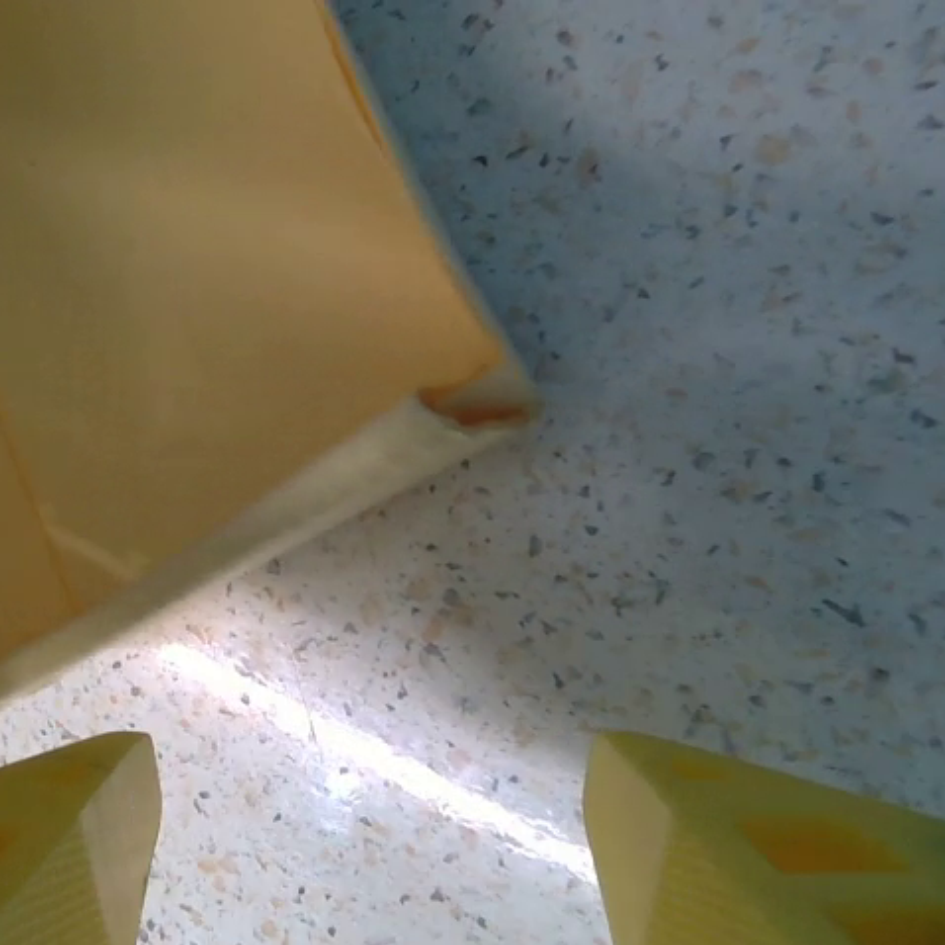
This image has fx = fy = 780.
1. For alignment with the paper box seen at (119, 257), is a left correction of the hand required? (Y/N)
Y
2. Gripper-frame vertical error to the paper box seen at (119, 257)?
up by 45 mm
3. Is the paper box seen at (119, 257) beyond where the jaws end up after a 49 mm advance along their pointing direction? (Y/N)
Y
